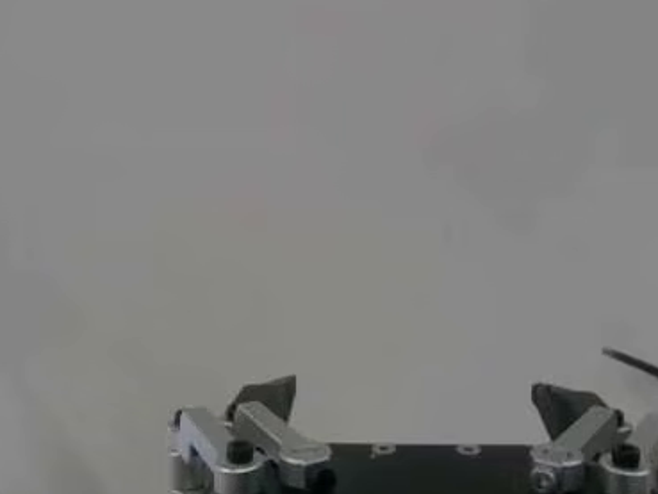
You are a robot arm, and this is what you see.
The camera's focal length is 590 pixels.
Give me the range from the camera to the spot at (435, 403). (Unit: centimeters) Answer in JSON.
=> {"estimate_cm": 67.5}
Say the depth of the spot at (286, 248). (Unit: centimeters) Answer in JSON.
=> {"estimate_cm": 66.1}
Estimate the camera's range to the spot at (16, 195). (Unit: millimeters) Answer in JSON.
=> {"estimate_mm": 678}
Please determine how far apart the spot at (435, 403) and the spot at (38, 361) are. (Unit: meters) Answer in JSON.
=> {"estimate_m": 0.460}
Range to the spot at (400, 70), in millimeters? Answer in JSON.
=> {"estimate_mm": 629}
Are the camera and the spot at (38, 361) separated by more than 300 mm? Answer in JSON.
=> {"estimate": true}
